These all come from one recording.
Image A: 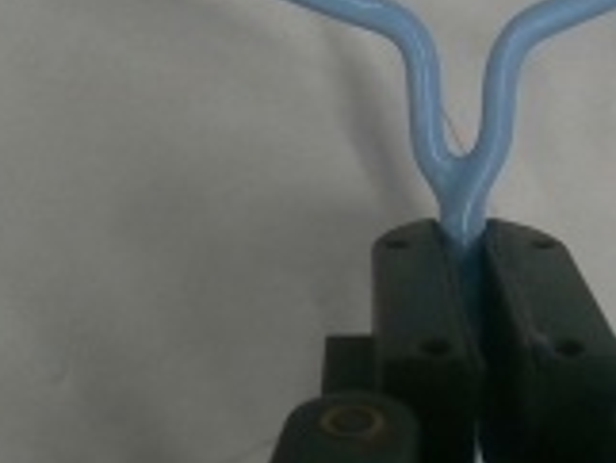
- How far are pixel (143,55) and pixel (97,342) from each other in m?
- 0.046 m
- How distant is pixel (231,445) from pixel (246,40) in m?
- 0.065 m
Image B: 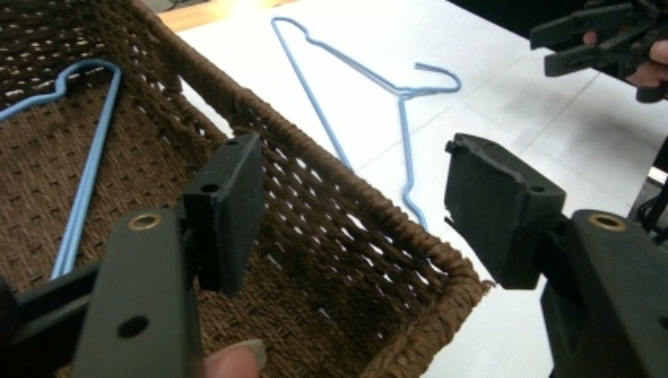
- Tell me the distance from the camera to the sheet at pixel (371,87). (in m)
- 0.399 m
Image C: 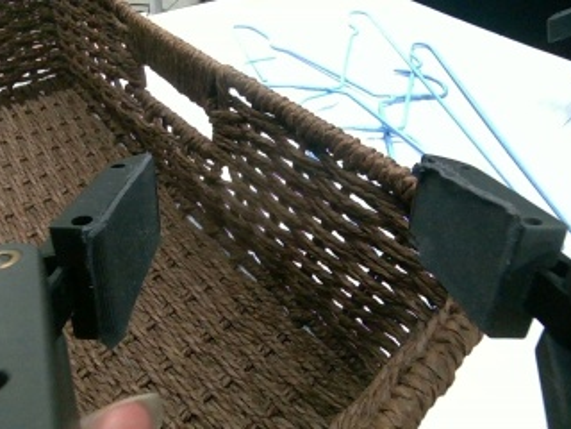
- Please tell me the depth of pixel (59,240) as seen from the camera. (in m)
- 0.072 m
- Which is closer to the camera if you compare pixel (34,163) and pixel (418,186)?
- pixel (418,186)
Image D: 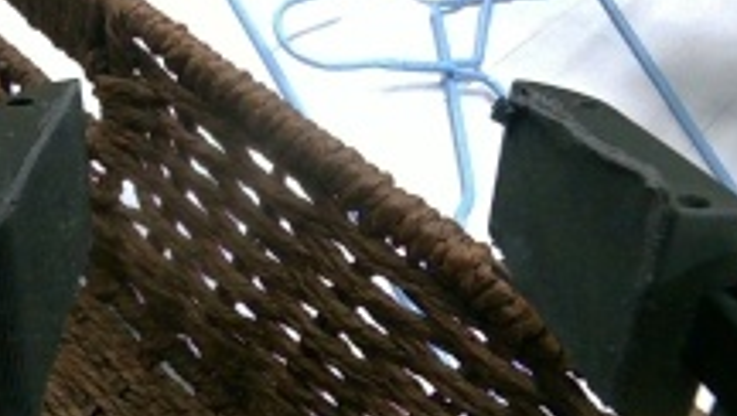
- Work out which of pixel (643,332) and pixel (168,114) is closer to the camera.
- pixel (643,332)
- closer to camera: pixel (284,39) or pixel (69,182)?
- pixel (69,182)
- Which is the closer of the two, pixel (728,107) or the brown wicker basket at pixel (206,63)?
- the brown wicker basket at pixel (206,63)
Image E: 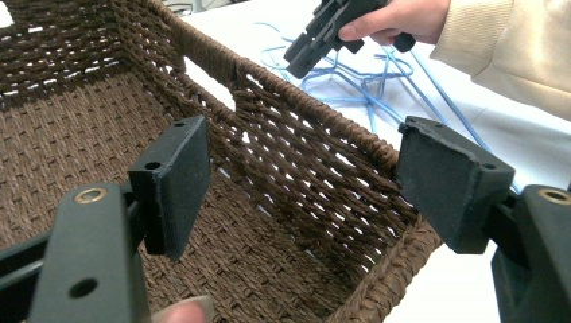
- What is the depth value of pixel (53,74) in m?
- 0.316 m
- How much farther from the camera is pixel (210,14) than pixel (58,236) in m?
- 0.444 m
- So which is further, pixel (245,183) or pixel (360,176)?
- pixel (245,183)
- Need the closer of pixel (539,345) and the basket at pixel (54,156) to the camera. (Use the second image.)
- pixel (539,345)
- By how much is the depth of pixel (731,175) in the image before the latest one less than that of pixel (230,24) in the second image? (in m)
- 0.089 m
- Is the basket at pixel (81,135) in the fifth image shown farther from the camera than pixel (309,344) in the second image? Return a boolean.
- true
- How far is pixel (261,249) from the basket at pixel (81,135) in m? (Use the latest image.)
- 0.210 m
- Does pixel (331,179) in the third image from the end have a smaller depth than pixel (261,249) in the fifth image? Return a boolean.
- true
